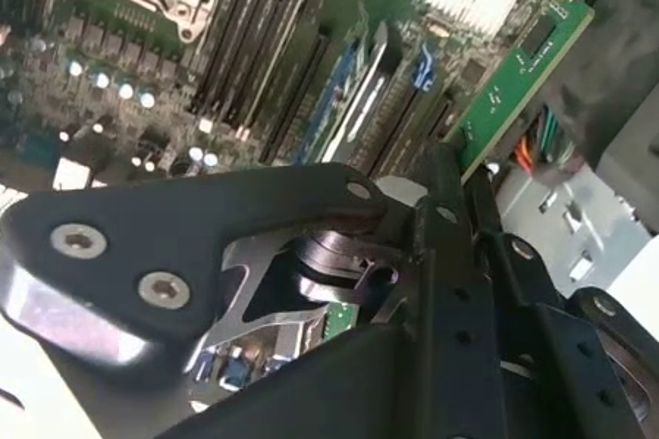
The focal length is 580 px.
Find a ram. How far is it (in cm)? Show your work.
Location: (518, 84)
Opposite edges: (459, 152), (577, 2)
Span in the image = √((577 - 459)² + (152 - 2)²) = 191 px
Physical span ≈ 4.9 cm
Distance from the camera = focal length × physical span / span in the image = 580 × 4.9 / 191 = 14.9 cm
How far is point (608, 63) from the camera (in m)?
0.267
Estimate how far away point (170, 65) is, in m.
0.327
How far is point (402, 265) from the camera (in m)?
0.113
